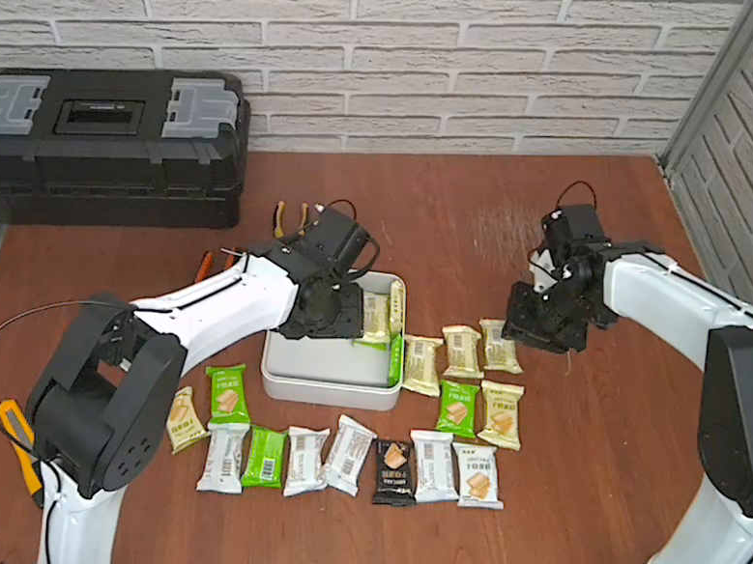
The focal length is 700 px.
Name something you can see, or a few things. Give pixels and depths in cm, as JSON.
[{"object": "black cookie packet", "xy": [393, 458], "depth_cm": 87.6}, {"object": "black toolbox", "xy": [126, 149], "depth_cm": 99.7}]
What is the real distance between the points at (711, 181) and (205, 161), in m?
0.841
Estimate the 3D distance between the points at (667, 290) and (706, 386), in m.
0.108
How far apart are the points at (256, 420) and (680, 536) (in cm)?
50.0
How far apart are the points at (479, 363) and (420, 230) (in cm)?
25.6
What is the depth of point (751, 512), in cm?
51.5
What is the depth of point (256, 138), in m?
1.250
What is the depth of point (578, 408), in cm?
94.1
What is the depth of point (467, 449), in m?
0.889
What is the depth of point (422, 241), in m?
1.119
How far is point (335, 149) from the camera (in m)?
1.257
